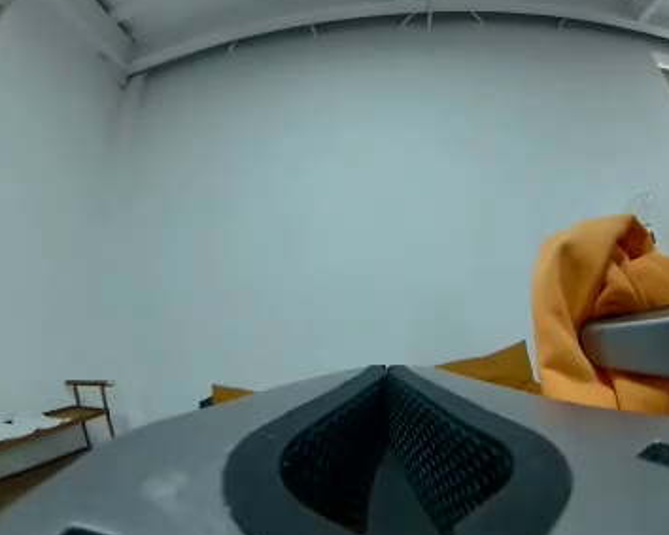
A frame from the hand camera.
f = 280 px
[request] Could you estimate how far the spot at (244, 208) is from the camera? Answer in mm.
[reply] 1431 mm or so.
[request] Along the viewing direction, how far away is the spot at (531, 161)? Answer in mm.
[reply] About 1206 mm from the camera.
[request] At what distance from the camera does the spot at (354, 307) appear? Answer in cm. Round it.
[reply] 131 cm.
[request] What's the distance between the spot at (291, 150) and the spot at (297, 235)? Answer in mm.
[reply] I'd say 458 mm.
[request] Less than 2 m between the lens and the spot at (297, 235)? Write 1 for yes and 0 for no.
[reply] 1
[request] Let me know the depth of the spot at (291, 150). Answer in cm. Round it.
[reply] Close to 142 cm.
